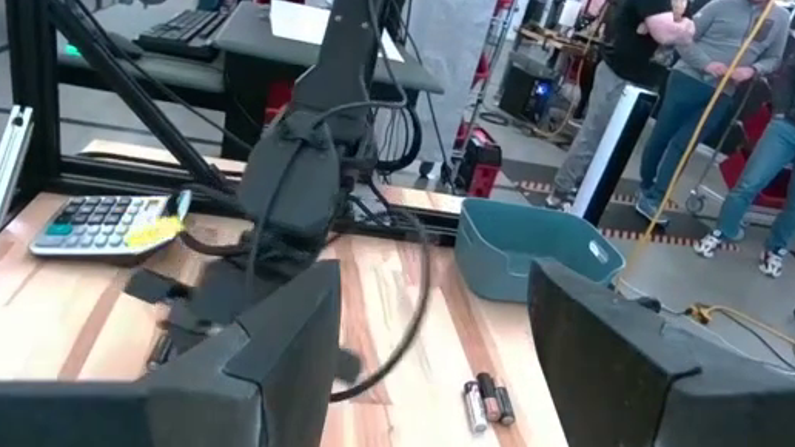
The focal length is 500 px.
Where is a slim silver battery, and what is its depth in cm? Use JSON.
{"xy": [472, 392], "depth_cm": 46.8}
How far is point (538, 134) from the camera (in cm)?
469.5
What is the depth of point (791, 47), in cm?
315.0
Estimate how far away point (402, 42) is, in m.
1.336
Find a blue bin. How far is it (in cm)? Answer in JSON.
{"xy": [512, 235], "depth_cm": 73.3}
